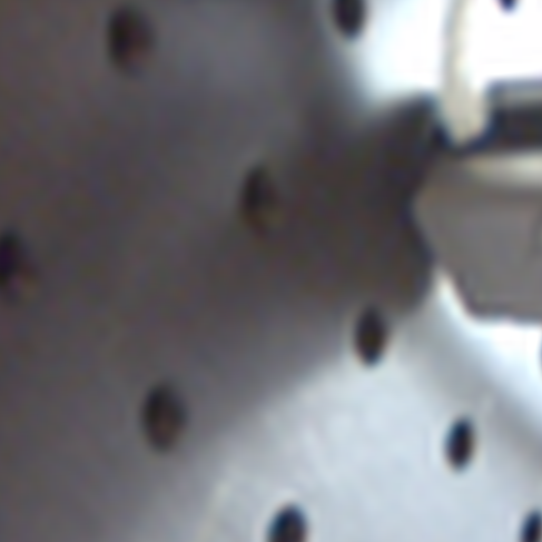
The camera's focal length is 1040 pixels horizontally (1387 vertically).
> Which is the more faraway one, the spot at pixel <468, 389> or the spot at pixel <537, 280>?
the spot at pixel <468, 389>
> If you measured from the camera, would the spot at pixel <123, 14> or the spot at pixel <418, 133> be closer?
the spot at pixel <123, 14>
> Compute the depth of the spot at pixel <310, 507> in camera coordinates.
roughly 144 millimetres
> Tell me how far it is between the spot at pixel <349, 271> and the spot at pixel <468, 389>.
roughly 30 millimetres
